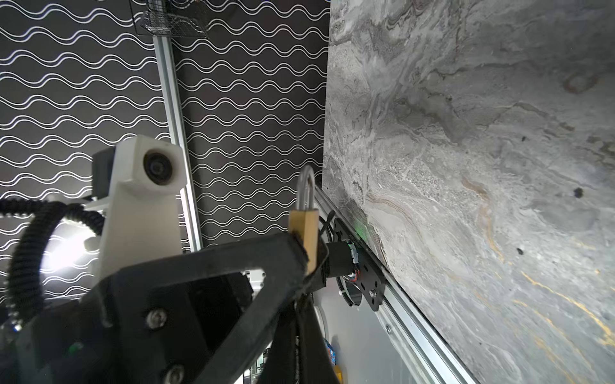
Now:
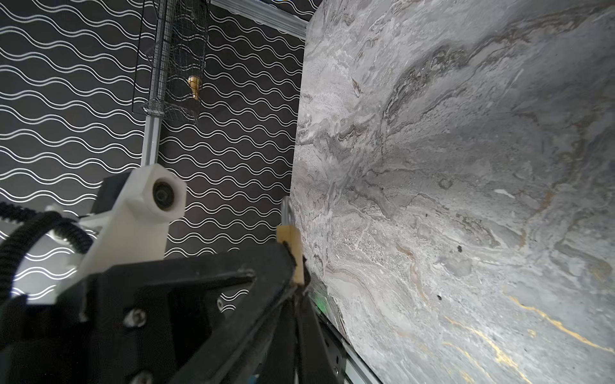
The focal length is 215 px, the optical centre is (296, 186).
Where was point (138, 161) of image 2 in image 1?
[161, 94]
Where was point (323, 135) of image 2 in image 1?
[364, 25]
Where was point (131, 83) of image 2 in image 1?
out of view
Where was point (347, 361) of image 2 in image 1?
[386, 286]
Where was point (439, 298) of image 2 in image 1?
[520, 251]
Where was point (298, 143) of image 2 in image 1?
[332, 43]
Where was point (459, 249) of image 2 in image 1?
[578, 193]
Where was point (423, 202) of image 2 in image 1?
[522, 118]
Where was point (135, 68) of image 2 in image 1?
out of view
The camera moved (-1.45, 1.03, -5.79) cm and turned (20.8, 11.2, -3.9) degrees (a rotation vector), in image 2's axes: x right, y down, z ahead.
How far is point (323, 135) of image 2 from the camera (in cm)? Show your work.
Same point in image 1: (364, 25)
Lens distortion: small, but non-square pixels can throw off triangulation
Depth ≈ 50.1 cm
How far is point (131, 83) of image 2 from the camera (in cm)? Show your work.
Same point in image 1: out of view, so can't triangulate
Depth ≈ 55.2 cm
